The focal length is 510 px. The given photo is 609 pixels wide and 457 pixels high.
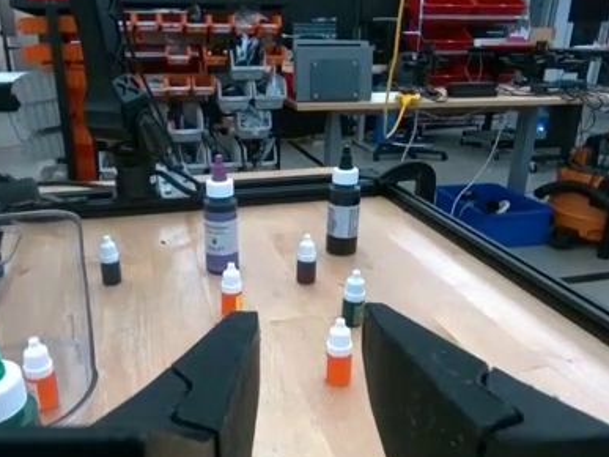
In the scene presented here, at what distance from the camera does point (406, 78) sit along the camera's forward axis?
2.664 metres

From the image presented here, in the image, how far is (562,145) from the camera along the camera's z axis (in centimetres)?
356.4

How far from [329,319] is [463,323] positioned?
0.372 feet

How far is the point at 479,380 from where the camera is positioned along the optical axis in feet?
0.237

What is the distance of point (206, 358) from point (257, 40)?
2.197 metres

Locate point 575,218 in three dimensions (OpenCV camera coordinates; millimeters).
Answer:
(1364, -50, 2685)

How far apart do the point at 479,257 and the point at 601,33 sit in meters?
3.920

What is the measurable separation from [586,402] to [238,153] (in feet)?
6.718

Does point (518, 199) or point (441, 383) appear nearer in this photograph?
point (441, 383)

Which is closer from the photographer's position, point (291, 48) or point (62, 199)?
point (62, 199)

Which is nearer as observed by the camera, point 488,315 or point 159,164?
point 488,315

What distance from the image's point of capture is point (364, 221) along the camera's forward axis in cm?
68.1

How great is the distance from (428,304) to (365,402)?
0.508 ft

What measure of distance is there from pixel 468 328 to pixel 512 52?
10.859 feet

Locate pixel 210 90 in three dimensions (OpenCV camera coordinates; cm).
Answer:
(-40.3, -58.1, 212.9)

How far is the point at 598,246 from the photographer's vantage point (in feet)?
8.792

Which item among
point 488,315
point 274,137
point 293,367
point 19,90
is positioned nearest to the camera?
point 293,367

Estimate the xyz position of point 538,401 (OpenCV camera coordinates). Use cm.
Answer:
(3.0, 2.2, 6.7)

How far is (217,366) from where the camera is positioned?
0.240 feet

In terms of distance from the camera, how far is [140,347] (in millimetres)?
393

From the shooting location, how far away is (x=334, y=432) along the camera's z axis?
0.318m

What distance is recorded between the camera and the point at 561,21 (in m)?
4.412

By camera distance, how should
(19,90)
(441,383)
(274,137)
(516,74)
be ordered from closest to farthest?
(441,383), (274,137), (19,90), (516,74)
